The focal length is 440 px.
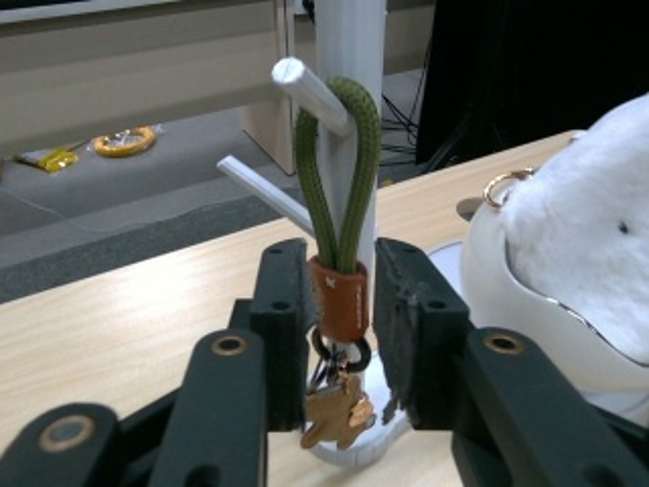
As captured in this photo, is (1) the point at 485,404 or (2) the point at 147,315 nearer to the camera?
(1) the point at 485,404

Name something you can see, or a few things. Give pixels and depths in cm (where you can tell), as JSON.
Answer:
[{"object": "white bowl", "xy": [524, 325]}, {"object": "plush bear", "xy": [623, 222], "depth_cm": 21.8}, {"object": "green cord keychain", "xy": [339, 183]}, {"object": "white stand", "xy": [351, 39], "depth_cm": 12.3}]

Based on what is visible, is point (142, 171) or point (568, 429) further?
point (142, 171)

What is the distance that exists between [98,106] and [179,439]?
147.4 centimetres

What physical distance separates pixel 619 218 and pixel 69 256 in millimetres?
1526

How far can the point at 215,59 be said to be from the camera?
55.14 inches

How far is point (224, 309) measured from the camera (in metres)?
0.33

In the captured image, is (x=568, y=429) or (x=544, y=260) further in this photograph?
(x=544, y=260)

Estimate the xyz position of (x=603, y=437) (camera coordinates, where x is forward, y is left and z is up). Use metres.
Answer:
(0.053, -0.032, -0.023)

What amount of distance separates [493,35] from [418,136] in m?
0.39

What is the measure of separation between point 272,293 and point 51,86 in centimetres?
142.3

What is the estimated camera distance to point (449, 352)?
0.08 meters

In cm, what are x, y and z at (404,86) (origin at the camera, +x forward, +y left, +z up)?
(206.2, -36.9, 73.1)

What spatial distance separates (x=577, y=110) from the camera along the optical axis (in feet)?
3.77

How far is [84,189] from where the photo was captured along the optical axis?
5.637ft

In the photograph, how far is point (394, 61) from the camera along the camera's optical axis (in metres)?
1.84

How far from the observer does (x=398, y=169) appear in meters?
1.72

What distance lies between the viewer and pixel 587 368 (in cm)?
21.5
